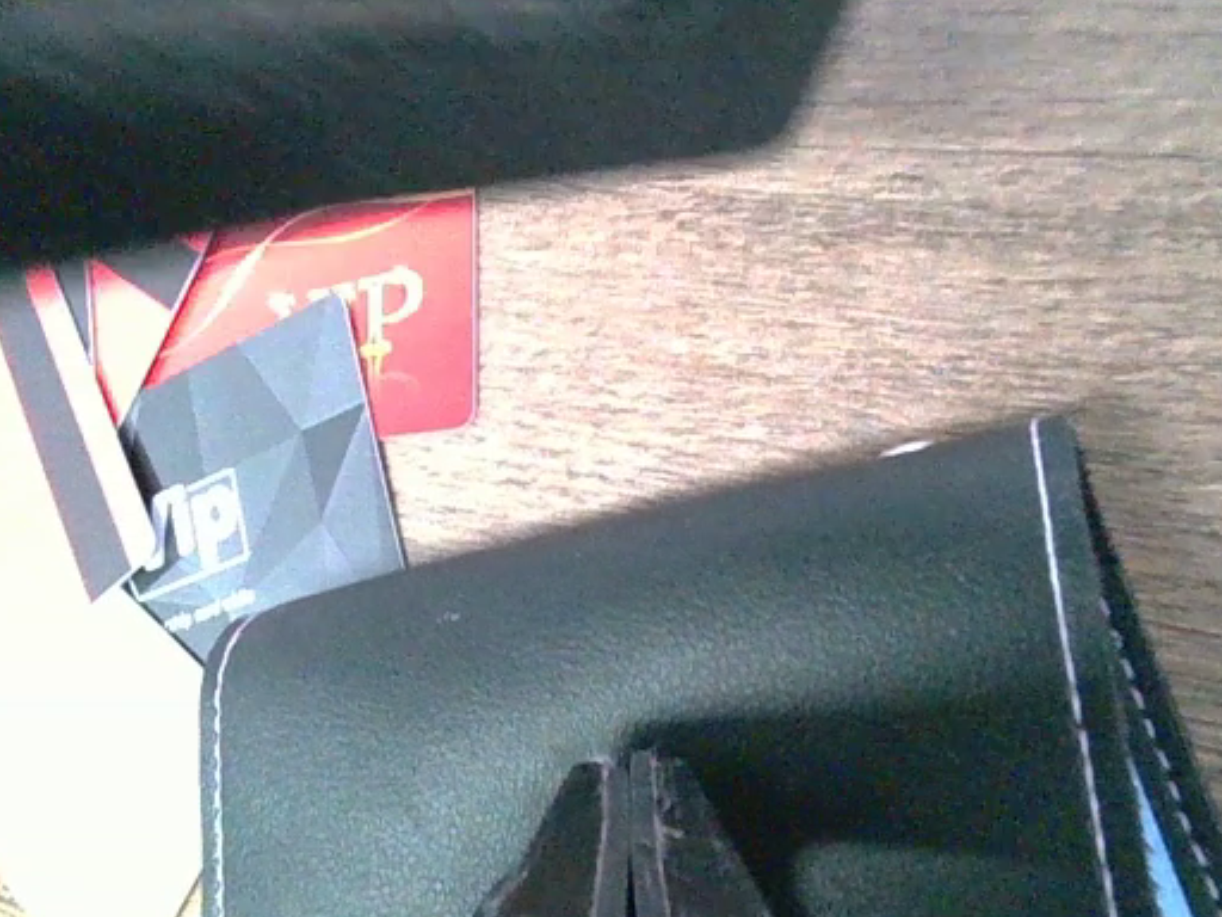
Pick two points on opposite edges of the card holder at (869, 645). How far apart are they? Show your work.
True size ~ 11.7 cm
Edge pixels: (204, 741), (1182, 741)
Size in pixels = 1182 - 204 = 978 px
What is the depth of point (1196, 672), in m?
0.093
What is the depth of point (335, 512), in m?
0.138
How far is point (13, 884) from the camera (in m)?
0.158
